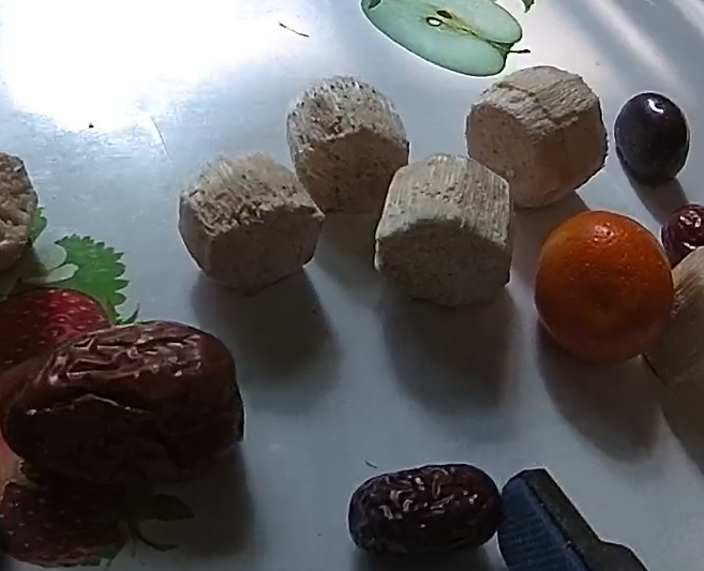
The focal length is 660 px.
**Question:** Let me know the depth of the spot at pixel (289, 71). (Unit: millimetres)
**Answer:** Depth: 184 mm.

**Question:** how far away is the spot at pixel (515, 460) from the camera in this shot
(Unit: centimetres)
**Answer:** About 13.5 cm.

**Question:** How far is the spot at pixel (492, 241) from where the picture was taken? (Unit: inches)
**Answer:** 5.2 in or so.

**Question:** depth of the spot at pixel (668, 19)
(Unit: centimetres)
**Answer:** That's 25.9 cm.

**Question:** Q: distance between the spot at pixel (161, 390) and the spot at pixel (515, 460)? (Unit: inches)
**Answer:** It's about 3.0 in.

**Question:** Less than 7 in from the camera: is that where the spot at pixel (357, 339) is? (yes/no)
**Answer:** Yes.

